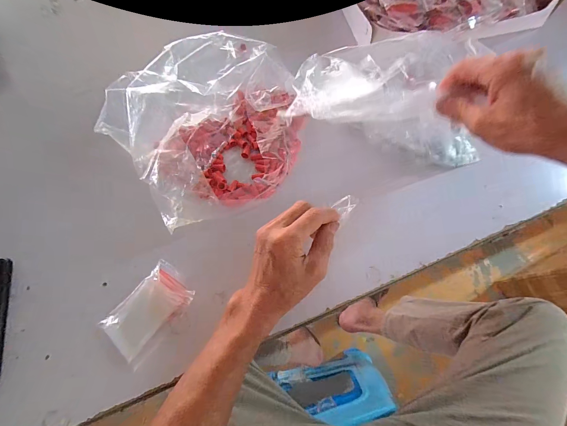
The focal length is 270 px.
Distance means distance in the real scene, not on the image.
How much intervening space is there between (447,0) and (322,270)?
48.6cm

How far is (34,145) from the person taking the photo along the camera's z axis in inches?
28.52

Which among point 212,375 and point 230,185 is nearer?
point 212,375

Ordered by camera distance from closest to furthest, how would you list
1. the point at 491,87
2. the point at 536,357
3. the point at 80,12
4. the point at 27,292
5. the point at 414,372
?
the point at 491,87, the point at 27,292, the point at 536,357, the point at 80,12, the point at 414,372

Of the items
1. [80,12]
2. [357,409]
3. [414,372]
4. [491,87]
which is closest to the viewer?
[491,87]

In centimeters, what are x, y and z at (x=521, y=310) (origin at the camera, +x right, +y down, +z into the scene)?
(44.4, 18.1, 50.2)

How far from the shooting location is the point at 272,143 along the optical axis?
376mm

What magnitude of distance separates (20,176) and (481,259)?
1.525m

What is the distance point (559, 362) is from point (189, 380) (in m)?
0.557

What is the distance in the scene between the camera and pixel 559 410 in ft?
1.324

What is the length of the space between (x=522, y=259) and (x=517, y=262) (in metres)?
0.024

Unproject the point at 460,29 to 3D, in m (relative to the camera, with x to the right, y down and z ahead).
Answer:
(0.281, -0.291, 0.427)

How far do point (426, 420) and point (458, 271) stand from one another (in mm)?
813

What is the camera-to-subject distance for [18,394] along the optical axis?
1.241 ft

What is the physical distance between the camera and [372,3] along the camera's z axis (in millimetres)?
460

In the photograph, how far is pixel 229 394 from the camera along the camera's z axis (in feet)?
0.891

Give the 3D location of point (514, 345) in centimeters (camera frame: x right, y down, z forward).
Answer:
(40.3, 23.1, 47.2)

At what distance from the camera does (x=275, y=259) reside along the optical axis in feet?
0.864

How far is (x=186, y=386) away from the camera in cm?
26.8

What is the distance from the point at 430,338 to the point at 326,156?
485 mm

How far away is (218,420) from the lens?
266mm

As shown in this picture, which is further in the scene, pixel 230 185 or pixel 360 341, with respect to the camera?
pixel 360 341

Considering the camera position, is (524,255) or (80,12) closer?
(80,12)
